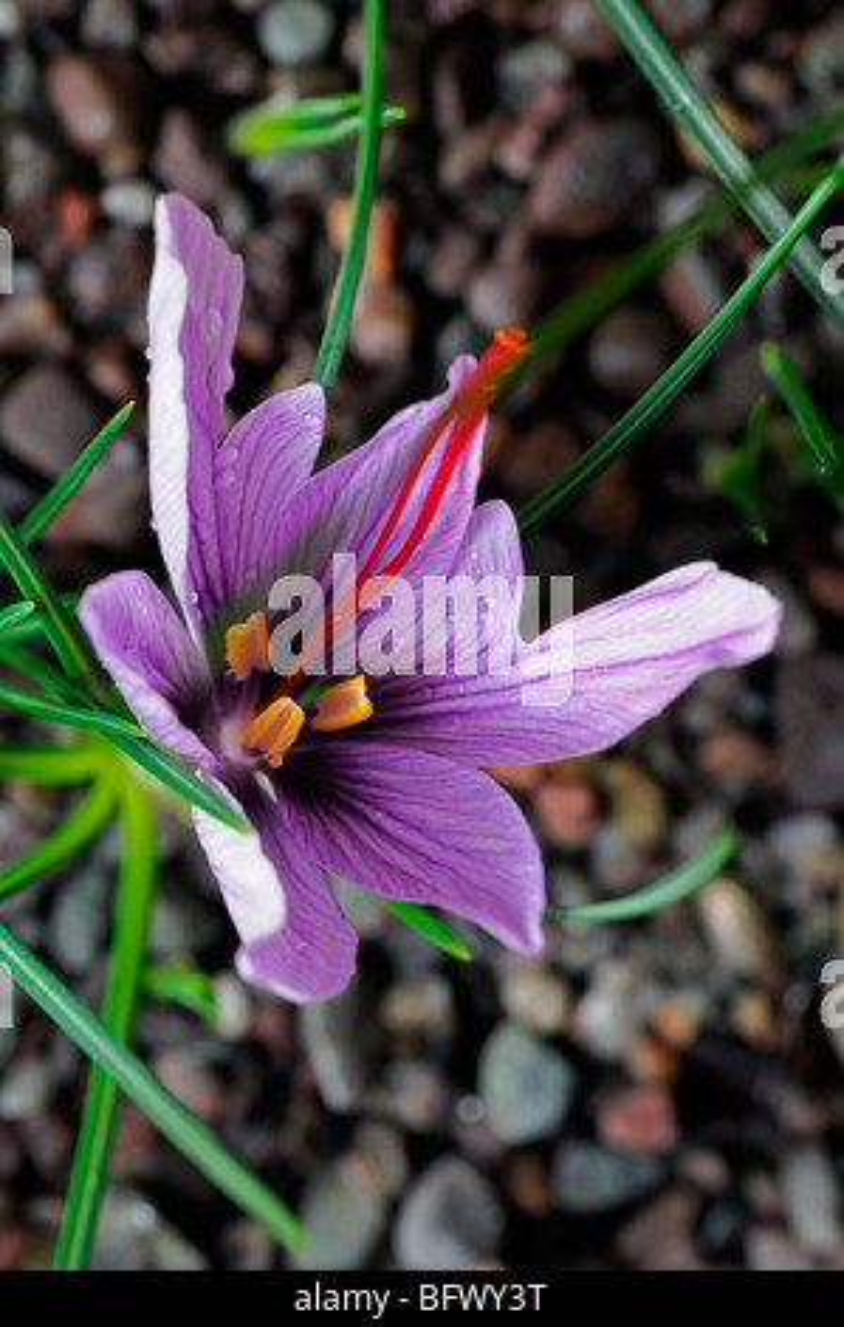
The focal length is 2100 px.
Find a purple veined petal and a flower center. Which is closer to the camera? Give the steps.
Purple veined petal: pixel (190, 393), depth ≈ 16.8 cm
Flower center: pixel (368, 577), depth ≈ 19.3 cm
Depths: 16.8 < 19.3
Answer: purple veined petal
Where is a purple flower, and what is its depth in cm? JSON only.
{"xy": [359, 732], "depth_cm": 19.8}
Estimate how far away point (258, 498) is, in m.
0.187
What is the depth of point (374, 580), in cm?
19.1
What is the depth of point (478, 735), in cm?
19.0
